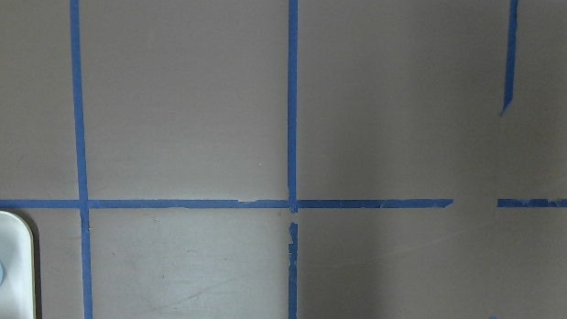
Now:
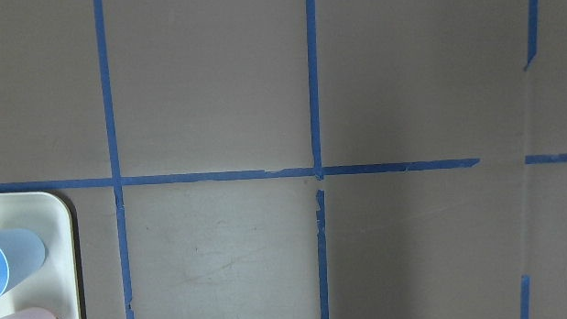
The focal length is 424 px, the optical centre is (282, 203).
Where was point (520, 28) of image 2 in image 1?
[497, 75]
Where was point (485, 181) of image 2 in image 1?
[457, 223]
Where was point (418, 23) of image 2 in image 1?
[398, 63]
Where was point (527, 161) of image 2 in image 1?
[499, 204]
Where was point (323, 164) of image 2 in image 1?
[298, 197]
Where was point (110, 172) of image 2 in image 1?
[77, 194]
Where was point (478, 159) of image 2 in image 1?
[451, 200]
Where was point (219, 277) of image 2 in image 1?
[185, 307]
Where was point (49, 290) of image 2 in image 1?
[5, 313]
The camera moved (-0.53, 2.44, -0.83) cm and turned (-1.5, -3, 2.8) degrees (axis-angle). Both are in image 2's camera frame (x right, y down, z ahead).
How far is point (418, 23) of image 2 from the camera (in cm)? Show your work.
Match in image 1: (398, 63)
Lens distortion: small
Corrected for the turn = (398, 63) rotated by (1.5, 3, -2.8) degrees = (416, 42)
Parallax in y = 42 - 23 = 19 px
Pixels from centre = 42 - 203 = -161 px
Depth = (focal length * move down - pixels from centre * move ahead) / parallax = (424 * 2.44 - (-161) * (-0.83)) / 19 = (1034.56 - 133.63) / 19 = 900.93 / 19 = 47.4 cm
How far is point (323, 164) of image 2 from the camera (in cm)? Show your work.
Match in image 1: (298, 197)
Lens distortion: small
Corrected for the turn = (298, 197) rotated by (1.5, 3, -2.8) degrees = (320, 185)
Parallax in y = 185 - 164 = 21 px
Pixels from centre = 185 - 203 = -18 px
Depth = (focal length * move down - pixels from centre * move ahead) / parallax = (424 * 2.44 - (-18) * (-0.83)) / 21 = (1034.56 - 14.94) / 21 = 1019.62 / 21 = 48.6 cm
